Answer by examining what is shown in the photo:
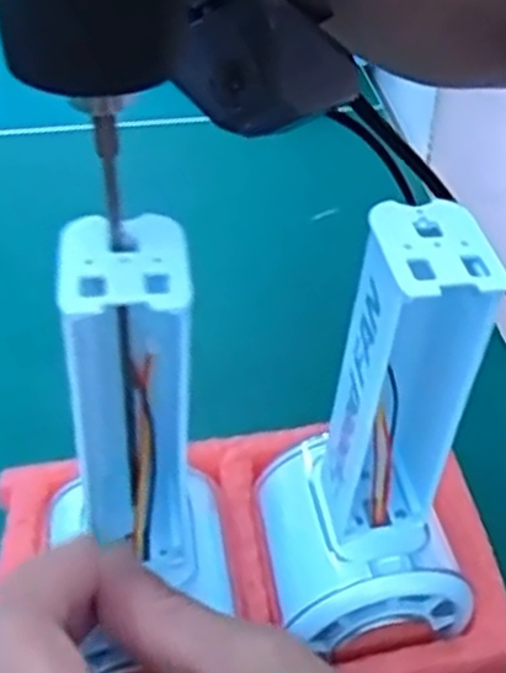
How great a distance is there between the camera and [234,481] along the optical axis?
0.296m

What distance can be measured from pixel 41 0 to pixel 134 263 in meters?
0.061

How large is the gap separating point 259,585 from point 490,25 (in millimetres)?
226

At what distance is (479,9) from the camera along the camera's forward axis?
32.1cm

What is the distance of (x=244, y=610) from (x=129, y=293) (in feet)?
0.410

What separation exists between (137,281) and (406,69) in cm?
19.8

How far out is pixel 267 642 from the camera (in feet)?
0.637

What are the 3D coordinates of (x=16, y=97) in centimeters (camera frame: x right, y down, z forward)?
(-17.1, -17.7, 66.0)

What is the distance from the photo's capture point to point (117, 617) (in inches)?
8.38

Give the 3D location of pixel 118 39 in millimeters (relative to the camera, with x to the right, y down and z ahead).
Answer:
(-22, -50, 149)

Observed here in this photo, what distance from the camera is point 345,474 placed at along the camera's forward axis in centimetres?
23.7

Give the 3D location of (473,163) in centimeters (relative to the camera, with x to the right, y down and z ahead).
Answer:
(13.4, -10.6, 51.9)

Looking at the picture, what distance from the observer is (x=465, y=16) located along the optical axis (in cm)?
32.2

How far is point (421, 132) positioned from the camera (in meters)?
0.494

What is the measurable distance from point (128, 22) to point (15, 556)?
0.595 ft

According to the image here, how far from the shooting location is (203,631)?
20.4 cm

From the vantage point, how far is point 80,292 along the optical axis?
18.1cm
